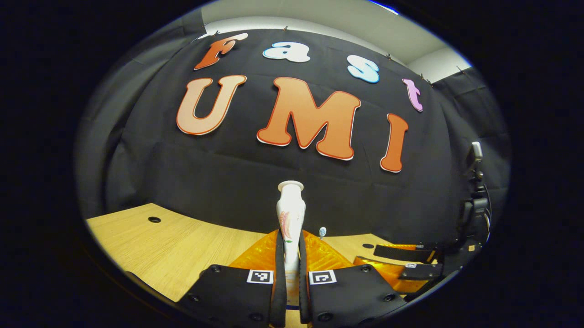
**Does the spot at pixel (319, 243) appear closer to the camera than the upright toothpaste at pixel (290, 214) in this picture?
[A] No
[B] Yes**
B

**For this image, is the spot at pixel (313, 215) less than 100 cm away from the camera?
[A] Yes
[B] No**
A

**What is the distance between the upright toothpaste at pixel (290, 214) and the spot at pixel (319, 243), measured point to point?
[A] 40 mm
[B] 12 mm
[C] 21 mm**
A

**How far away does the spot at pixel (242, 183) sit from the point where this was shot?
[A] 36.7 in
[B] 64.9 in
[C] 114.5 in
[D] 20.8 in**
D

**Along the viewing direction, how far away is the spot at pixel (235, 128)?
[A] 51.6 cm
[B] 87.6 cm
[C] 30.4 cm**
A

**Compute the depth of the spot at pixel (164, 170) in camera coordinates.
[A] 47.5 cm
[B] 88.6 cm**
A

